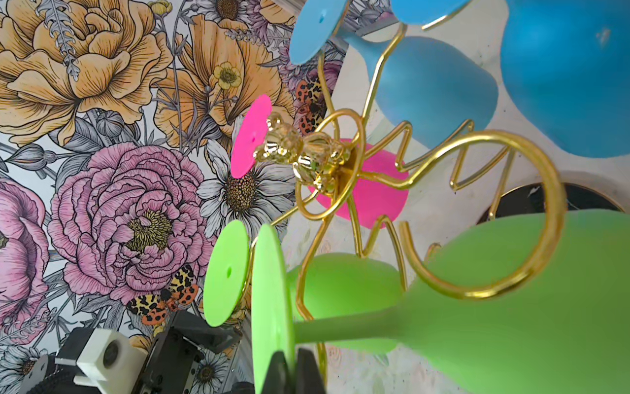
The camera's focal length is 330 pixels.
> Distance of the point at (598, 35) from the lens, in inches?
Close to 6.4 in.
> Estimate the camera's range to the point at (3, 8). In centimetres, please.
That's 53.1 cm.
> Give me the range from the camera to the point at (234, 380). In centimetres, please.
Depth: 81.7 cm.
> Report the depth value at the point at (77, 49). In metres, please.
Somewhere near 0.596 m.
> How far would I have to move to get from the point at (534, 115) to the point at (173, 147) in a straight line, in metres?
roughly 0.682 m
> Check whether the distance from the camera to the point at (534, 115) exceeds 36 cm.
No.
